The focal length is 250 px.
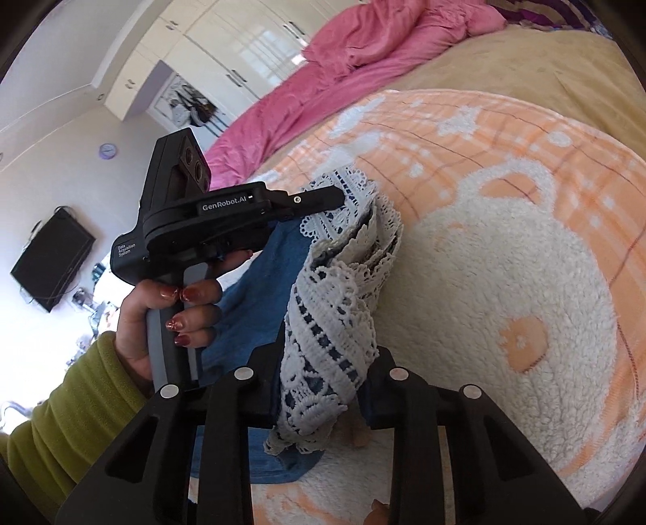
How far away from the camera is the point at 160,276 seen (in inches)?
5.84

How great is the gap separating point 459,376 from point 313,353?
7.1cm

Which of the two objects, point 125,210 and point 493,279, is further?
point 125,210

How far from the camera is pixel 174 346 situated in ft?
0.471

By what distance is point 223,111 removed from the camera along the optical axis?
220.0 centimetres

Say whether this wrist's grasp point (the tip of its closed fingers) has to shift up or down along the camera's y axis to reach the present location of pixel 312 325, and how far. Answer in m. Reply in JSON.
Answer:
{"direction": "up", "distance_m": 0.018}

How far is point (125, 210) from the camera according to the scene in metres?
1.821

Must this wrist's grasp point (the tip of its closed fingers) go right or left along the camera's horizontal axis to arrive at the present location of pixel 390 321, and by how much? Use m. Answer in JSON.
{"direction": "right", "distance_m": 0.039}

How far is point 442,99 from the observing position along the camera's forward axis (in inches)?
10.08

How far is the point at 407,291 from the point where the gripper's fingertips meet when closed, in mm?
56

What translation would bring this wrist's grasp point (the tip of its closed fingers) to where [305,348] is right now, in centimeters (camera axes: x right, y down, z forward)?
(-0.6, -1.1, -5.5)

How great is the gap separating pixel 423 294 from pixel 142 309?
0.184 m

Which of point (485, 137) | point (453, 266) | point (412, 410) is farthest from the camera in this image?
point (485, 137)

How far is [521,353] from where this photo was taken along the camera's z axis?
75 mm

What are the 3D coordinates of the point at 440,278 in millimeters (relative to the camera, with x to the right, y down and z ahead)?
(68, 7, 129)

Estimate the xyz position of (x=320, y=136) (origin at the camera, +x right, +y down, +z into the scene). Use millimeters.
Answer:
(-1, -278, 483)

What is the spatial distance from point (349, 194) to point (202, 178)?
0.137 m

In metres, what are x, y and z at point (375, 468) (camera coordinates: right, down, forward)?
(0.026, 0.098, 0.087)

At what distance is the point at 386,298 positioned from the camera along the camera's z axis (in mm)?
149

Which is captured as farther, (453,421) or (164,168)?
(164,168)

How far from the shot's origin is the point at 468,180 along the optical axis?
156 millimetres

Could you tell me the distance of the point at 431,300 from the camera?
12.6cm

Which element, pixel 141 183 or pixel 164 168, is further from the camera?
pixel 141 183

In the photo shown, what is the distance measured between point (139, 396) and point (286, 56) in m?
2.801

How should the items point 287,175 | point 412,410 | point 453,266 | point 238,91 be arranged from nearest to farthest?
1. point 412,410
2. point 453,266
3. point 287,175
4. point 238,91

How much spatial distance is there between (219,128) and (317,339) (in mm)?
3670

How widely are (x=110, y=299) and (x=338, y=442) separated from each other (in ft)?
6.070
